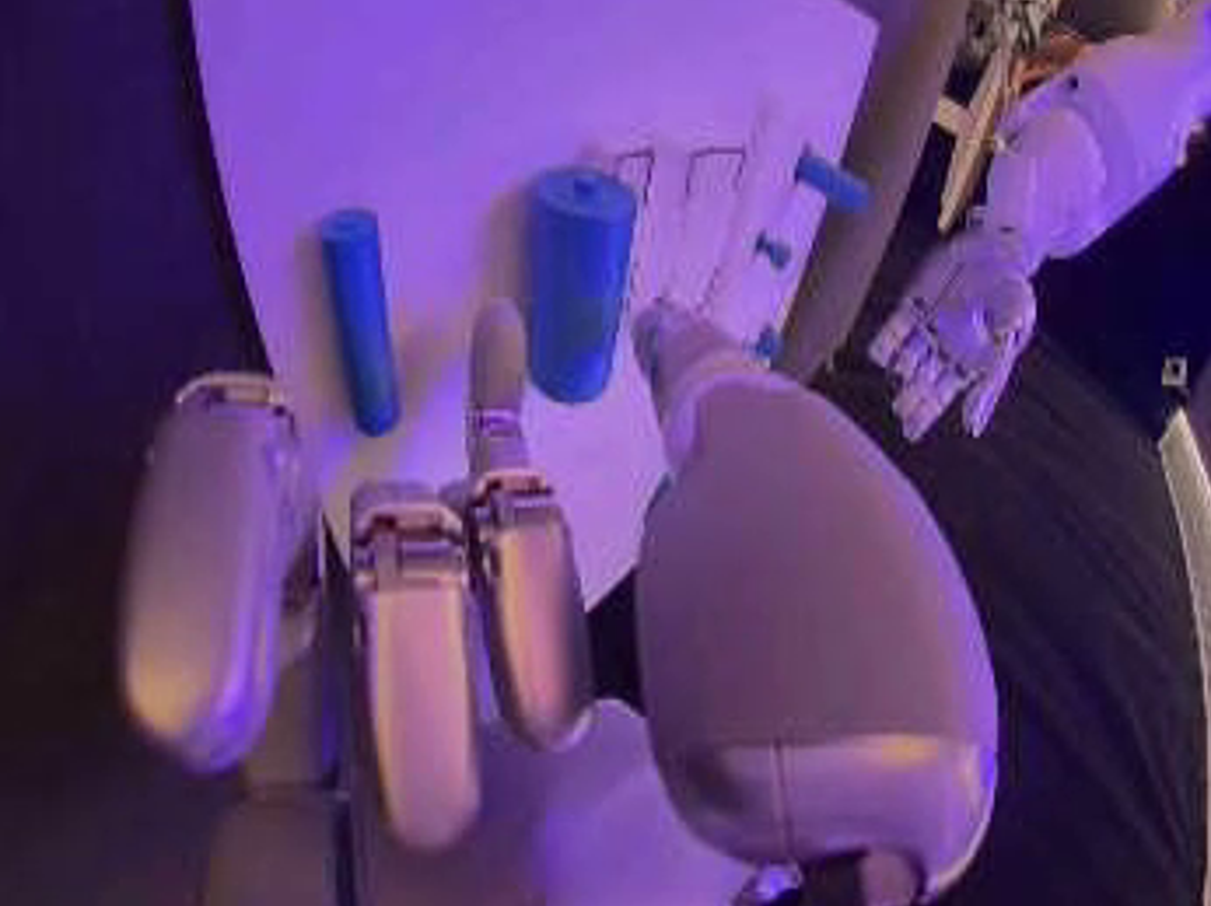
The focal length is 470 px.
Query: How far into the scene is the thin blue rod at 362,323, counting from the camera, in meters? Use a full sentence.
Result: From the viewpoint of this photo, the thin blue rod at 362,323 is 0.103 m away.
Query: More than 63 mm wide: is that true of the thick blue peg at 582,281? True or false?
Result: false
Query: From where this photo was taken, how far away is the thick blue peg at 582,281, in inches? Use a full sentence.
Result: The distance between the lens and the thick blue peg at 582,281 is 5.3 in.
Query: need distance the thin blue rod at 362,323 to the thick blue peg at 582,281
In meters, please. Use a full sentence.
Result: Going straight from the thin blue rod at 362,323 to the thick blue peg at 582,281 covers 0.062 m.
